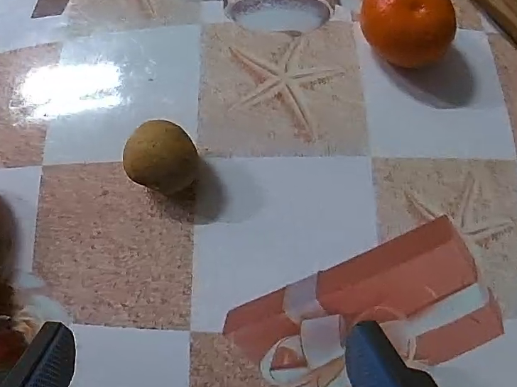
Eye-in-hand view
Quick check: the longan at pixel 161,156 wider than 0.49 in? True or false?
True.
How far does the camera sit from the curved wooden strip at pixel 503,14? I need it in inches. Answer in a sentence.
Looking through the camera, the curved wooden strip at pixel 503,14 is about 6 in away.
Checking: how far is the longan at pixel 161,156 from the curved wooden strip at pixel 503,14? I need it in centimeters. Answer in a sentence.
The direct distance between the longan at pixel 161,156 and the curved wooden strip at pixel 503,14 works out to 16 cm.
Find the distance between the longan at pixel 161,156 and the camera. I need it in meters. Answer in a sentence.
From the viewpoint of this photo, the longan at pixel 161,156 is 0.14 m away.
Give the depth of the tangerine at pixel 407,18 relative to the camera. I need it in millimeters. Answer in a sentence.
The tangerine at pixel 407,18 has a depth from the camera of 134 mm.
